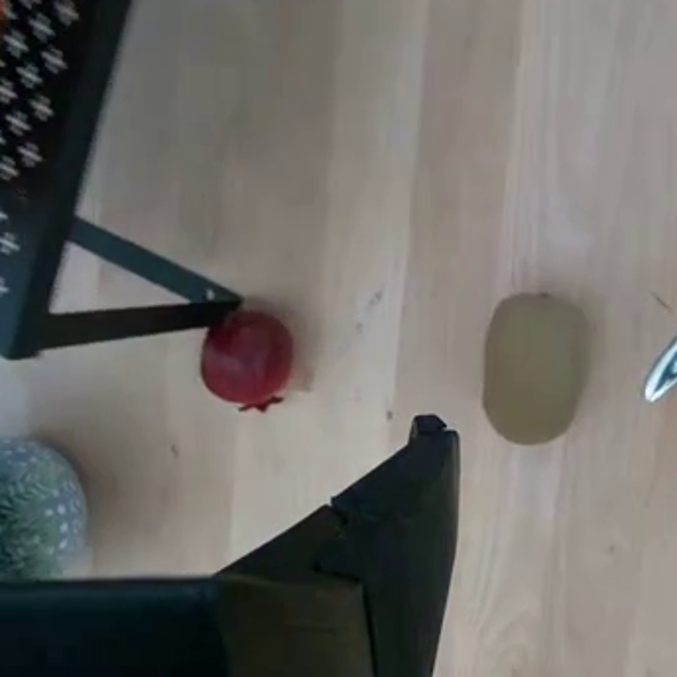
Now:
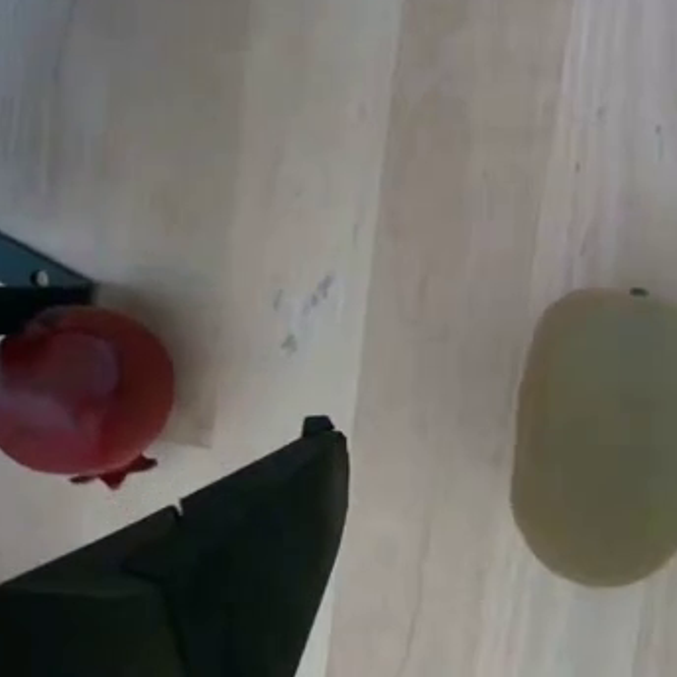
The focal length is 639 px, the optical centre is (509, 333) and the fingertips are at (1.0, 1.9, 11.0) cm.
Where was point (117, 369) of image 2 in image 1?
[270, 345]
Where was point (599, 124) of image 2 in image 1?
[527, 203]
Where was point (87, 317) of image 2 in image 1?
[252, 318]
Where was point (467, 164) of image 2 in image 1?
[457, 224]
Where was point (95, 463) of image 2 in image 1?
[257, 397]
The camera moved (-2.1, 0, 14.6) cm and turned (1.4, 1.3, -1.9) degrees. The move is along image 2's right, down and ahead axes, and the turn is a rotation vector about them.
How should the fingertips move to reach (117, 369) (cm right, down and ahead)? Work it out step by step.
Same point in image 1: (270, 345)
Lens distortion: small
Corrected for the turn = (270, 345) rotated by (-1.4, -1.3, 1.9) degrees = (253, 353)
Shift in x = 253 - 117 = 136 px
Pixels from centre = 253 - 509 = -256 px
Depth = (focal length · move right - pixels from centre · move ahead) / shift = (639 · (-2.1) - (-256) · 14.6) / 136 = (-1341.9 - (-3737.6)) / 136 = 2395.7 / 136 = 17.6 cm
Right of the camera = (x - centre x) · depth / focal length = (117 - 509) · 17.6 / 639 = -10.8 cm
Down from the camera = (y - centre y) · depth / focal length = (369 - 333) · 17.6 / 639 = 1.0 cm
From the fingertips = (right, down, depth) - fingertips = (-10.8, 1.0, 17.6) - (1.0, 1.9, 11.0) = (-11.8, -0.9, 6.6) cm
Between the fingers? no
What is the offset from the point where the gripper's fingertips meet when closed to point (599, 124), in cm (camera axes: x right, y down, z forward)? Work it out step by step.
Same point in image 1: (527, 203)
Lens distortion: small
Corrected for the turn = (527, 203) rotated by (-1.4, -1.3, 1.9) degrees = (516, 220)
Shift in y = 220 - 124 = 96 px
Pixels from centre = 220 - 333 = -113 px
Depth = (focal length · move down - pixels from centre · move ahead) / shift = (639 · 0 - (-113) · 14.6) / 96 = (0 - (-1649.8)) / 96 = 1649.8 / 96 = 17.2 cm
Right of the camera = (x - centre x) · depth / focal length = (599 - 509) · 17.2 / 639 = 2.4 cm
Down from the camera = (y - centre y) · depth / focal length = (124 - 333) · 17.2 / 639 = -5.6 cm
From the fingertips = (right, down, depth) - fingertips = (2.4, -5.6, 17.2) - (1.0, 1.9, 11.0) = (1.4, -7.5, 6.2) cm
Between the fingers? no
